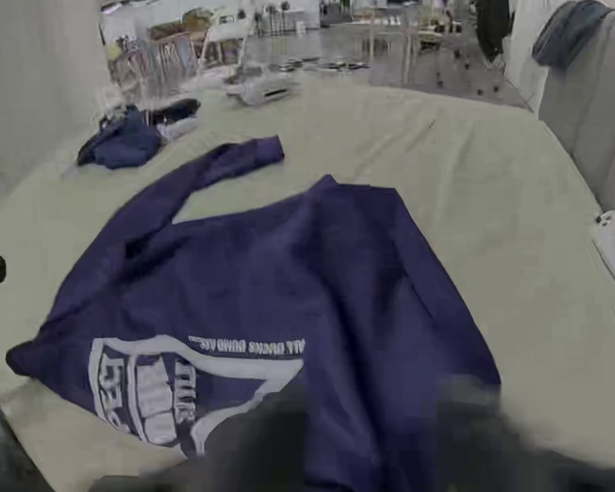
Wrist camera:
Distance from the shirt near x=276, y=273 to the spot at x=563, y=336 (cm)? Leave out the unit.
32.1

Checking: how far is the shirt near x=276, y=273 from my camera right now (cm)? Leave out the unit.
31.5

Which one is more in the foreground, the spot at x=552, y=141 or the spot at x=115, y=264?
spot at x=115, y=264

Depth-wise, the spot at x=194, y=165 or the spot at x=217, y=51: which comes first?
spot at x=194, y=165

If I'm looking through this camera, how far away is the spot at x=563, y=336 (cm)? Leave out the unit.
21.7

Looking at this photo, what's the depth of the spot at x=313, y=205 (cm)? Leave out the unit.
37.8

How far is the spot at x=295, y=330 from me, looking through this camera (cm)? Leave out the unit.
26.9

